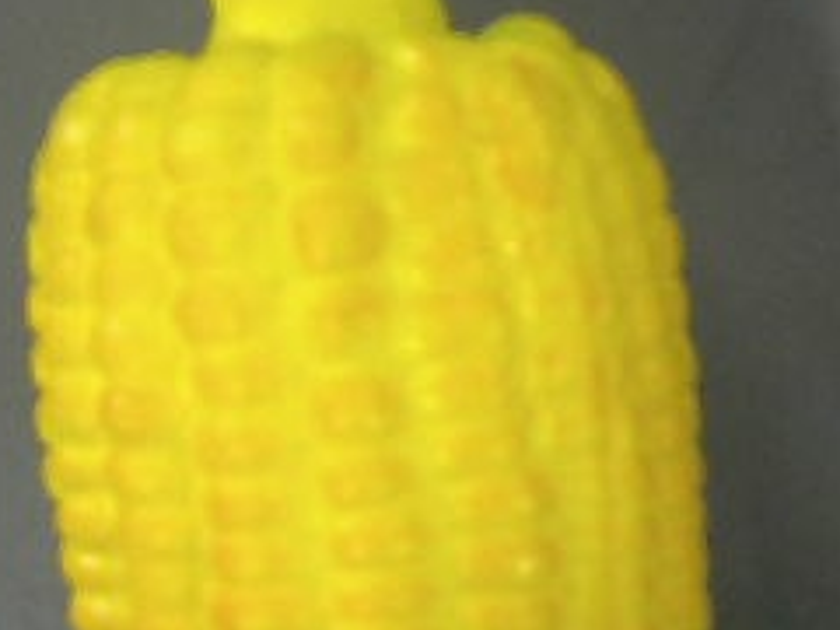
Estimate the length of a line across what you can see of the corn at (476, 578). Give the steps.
True span ≈ 4.6 cm
Endpoints: (70, 615), (701, 559)
Span in pixels = sqrt((701 - 70)^2 + (615 - 559)^2) = 633 px
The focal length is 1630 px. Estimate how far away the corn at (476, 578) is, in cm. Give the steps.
Depth = focal length * true span / span in pixels = 1630 * 4.6 / 633 = 11.8 cm
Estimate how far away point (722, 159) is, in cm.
15.8
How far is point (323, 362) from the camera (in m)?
0.11
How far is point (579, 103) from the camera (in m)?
0.12
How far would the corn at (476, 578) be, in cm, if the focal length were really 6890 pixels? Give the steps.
Depth = focal length * true span / span in pixels = 6890 * 4.6 / 633 = 50.1 cm
